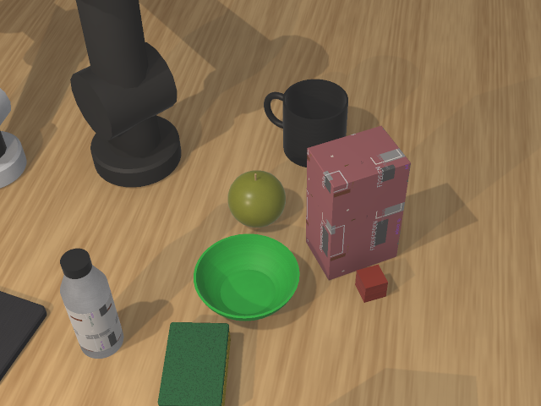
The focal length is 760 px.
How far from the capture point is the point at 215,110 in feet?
3.793

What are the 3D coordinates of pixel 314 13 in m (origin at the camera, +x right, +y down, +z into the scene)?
(0.076, -0.332, 1.330)

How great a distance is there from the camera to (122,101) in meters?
0.949

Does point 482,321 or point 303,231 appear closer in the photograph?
point 482,321

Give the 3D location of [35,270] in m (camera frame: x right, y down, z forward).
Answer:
(-0.295, 0.084, 0.951)

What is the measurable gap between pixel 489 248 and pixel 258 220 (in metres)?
0.294

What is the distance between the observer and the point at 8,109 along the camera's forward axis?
1.030 metres

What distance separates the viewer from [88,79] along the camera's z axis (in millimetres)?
940

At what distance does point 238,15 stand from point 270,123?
0.296 meters

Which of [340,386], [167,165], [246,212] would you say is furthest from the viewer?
[167,165]

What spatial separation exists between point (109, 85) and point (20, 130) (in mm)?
262

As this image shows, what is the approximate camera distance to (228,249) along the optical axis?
93.4 cm

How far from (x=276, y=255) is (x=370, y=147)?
0.182m

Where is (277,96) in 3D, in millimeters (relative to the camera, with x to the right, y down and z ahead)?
(10, -148, 1058)

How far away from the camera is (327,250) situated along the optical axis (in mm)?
896

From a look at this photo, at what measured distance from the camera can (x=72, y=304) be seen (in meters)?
0.787

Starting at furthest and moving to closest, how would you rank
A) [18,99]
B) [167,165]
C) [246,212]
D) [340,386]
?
[18,99], [167,165], [246,212], [340,386]

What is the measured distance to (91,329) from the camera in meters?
0.818

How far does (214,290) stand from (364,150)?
0.811 ft

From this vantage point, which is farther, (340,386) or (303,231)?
(303,231)

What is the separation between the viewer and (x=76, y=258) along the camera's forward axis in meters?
0.772

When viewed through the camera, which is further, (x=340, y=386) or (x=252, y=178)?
(x=252, y=178)

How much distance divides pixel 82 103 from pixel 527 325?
619 millimetres
